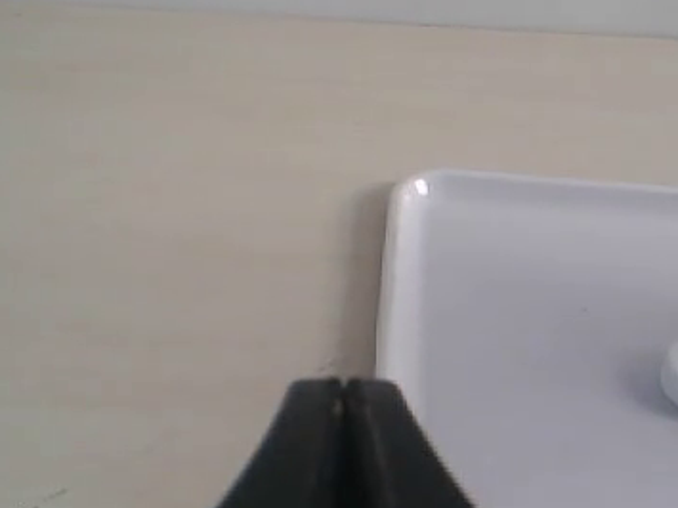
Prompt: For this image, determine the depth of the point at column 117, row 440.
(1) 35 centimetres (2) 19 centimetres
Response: (1) 35 centimetres

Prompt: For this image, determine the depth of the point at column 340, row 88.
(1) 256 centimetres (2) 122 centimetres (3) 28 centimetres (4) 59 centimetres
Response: (4) 59 centimetres

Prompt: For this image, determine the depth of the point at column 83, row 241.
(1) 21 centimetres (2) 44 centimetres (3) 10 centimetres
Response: (2) 44 centimetres

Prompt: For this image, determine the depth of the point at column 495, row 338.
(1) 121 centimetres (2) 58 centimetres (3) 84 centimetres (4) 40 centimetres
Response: (4) 40 centimetres

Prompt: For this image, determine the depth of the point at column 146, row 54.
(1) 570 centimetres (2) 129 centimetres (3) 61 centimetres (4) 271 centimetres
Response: (3) 61 centimetres

